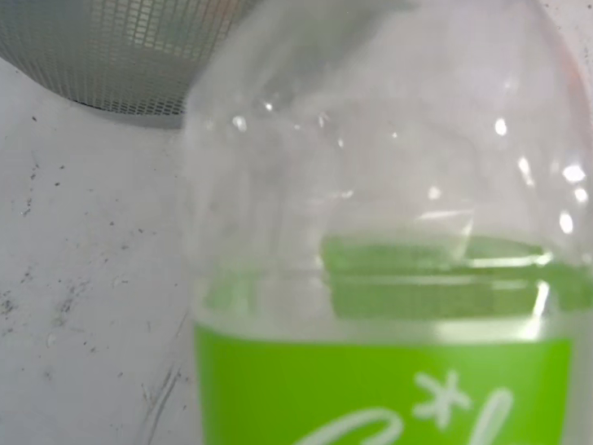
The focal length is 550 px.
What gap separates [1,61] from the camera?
300 millimetres

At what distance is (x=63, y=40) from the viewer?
20.8cm

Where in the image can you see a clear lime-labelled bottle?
(395, 325)

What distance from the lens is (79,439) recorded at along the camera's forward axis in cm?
24.9

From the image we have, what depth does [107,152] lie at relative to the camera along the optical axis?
275 millimetres
